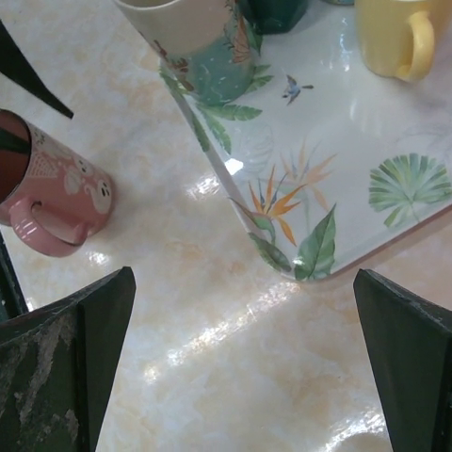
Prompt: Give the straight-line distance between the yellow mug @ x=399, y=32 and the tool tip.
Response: Around 237 millimetres to the yellow mug @ x=399, y=32.

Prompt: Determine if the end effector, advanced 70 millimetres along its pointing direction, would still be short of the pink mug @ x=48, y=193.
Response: Yes.

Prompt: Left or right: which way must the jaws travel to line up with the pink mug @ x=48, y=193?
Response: Looks like left.

